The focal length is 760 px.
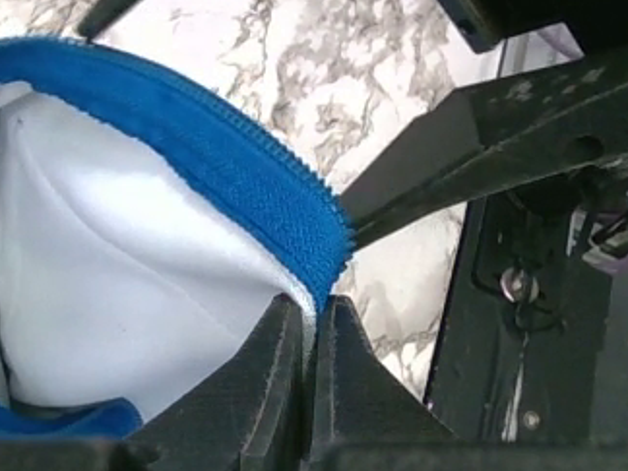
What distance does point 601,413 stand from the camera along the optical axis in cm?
54.0

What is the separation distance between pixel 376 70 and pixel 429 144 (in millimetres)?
423

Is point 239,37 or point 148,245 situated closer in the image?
point 148,245

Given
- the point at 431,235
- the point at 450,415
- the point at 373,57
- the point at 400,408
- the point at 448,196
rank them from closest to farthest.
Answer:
the point at 400,408 → the point at 448,196 → the point at 450,415 → the point at 431,235 → the point at 373,57

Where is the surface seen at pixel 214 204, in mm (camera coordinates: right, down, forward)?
(-21, -7, 163)

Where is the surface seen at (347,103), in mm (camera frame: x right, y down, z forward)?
(27, -102, 583)

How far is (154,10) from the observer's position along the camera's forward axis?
0.566 metres

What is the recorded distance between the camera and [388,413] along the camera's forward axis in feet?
0.288

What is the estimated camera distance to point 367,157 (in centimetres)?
56.9

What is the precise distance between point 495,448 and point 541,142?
5.80 inches

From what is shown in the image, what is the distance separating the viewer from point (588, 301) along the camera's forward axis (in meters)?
0.574

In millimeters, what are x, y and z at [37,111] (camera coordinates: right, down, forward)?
(-65, -30, 182)

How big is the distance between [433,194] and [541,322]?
1.319 feet

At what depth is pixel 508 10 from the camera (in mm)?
213

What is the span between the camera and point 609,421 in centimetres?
54.0

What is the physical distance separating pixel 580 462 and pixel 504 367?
0.522 m

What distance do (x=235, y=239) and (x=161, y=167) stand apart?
25 mm

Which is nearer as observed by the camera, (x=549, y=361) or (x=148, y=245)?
(x=148, y=245)

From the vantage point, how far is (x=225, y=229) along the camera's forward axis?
16.3 cm

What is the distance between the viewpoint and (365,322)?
0.518 meters

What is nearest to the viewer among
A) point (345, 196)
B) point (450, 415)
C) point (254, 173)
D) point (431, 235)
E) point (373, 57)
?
point (254, 173)

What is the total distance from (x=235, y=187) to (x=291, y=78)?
0.433 metres

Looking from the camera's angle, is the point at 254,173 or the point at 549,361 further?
the point at 549,361
